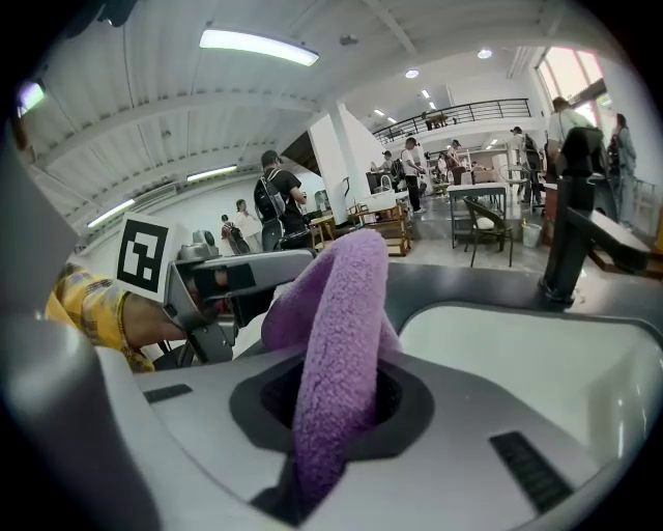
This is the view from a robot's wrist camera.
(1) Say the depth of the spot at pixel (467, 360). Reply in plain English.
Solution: The spot at pixel (467, 360) lies at roughly 12 centimeters from the camera.
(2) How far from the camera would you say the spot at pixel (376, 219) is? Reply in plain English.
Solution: Looking through the camera, the spot at pixel (376, 219) is about 279 centimeters away.
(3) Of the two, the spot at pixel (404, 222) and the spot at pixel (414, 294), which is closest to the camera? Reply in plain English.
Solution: Measured from the camera, the closer of the spot at pixel (404, 222) and the spot at pixel (414, 294) is the spot at pixel (414, 294).
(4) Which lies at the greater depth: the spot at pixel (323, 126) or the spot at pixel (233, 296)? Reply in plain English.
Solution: Between the spot at pixel (323, 126) and the spot at pixel (233, 296), the greater distance from the camera belongs to the spot at pixel (323, 126).
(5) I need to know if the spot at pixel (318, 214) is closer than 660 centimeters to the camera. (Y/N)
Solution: Y
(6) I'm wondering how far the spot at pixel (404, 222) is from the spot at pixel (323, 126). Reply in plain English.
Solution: The spot at pixel (323, 126) and the spot at pixel (404, 222) sit about 293 centimeters from each other.
